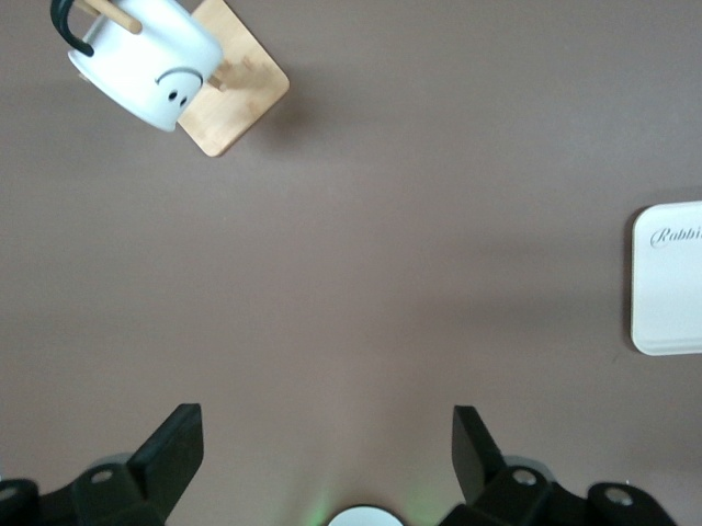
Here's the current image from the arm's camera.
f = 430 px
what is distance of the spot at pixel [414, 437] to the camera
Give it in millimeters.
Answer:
678 millimeters
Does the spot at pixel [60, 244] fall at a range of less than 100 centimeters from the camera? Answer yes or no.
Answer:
Yes
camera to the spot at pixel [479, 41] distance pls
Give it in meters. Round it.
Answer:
0.57 meters
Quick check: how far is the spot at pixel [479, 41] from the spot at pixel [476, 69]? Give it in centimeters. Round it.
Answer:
4 centimeters
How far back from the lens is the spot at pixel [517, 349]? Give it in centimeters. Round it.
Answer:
64 centimeters
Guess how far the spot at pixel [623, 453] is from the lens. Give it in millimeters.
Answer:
659 millimeters
